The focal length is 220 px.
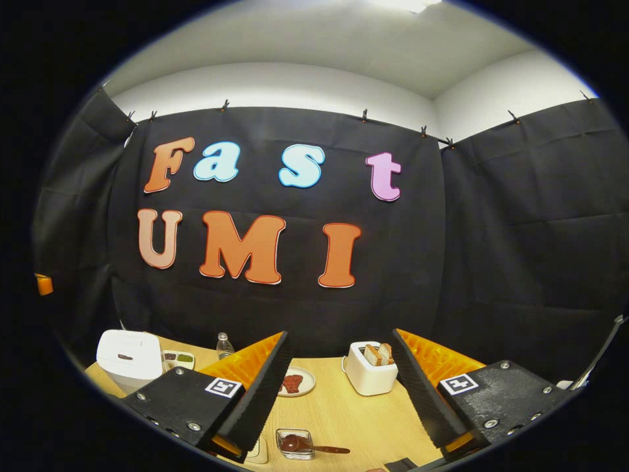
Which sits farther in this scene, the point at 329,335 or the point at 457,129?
the point at 457,129

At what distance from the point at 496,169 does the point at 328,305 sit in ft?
3.48

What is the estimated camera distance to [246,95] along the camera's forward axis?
93.9 centimetres

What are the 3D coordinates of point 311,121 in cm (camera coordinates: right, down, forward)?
(-3.1, -63.4, 90.2)

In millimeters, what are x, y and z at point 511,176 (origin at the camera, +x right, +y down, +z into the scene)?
(838, -309, 580)

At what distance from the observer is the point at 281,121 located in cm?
88.5

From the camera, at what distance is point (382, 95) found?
3.813 feet

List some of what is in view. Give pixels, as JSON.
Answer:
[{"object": "spoon", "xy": [303, 443]}, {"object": "white rice cooker", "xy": [129, 356]}]

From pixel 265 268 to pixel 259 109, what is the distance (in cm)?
88.4

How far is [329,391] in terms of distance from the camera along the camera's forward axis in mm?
523

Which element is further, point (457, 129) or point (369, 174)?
point (457, 129)

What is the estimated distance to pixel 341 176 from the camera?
893mm

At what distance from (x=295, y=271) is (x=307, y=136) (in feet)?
2.28

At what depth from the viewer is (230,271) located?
2.698ft

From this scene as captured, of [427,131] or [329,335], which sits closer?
[329,335]

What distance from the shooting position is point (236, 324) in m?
0.82

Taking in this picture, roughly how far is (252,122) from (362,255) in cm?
88.6

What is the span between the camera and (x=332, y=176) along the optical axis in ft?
2.92
